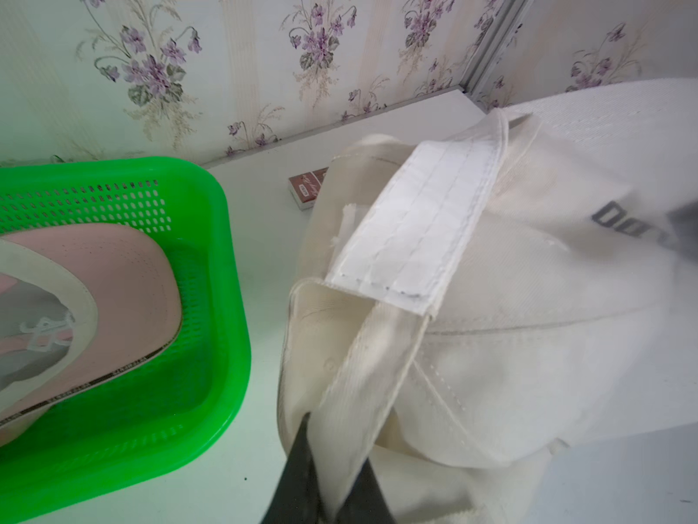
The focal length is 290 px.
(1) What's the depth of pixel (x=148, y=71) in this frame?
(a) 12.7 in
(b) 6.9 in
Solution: (a) 12.7 in
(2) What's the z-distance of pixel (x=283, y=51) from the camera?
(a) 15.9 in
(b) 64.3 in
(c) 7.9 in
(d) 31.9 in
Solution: (a) 15.9 in
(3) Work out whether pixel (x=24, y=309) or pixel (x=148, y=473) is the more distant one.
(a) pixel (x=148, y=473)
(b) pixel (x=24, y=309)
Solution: (b) pixel (x=24, y=309)
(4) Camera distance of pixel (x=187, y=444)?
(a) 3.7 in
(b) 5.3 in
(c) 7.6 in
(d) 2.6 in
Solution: (c) 7.6 in
